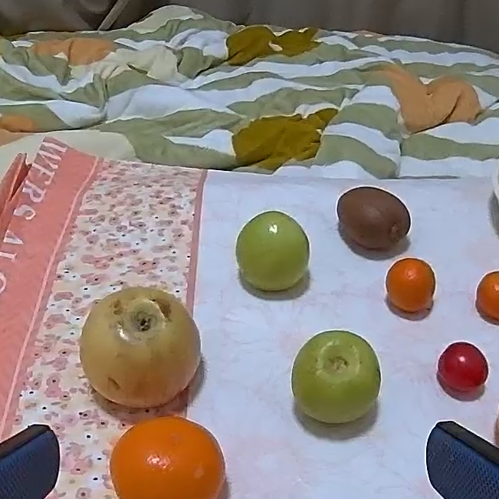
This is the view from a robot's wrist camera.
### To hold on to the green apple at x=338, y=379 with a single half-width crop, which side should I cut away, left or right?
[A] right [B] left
[B]

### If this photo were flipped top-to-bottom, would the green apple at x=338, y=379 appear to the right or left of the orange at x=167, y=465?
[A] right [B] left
[A]

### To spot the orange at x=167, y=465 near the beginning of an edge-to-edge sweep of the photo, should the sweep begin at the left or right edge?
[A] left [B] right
[A]

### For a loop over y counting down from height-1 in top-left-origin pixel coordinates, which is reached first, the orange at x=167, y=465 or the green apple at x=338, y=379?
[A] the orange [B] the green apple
[A]

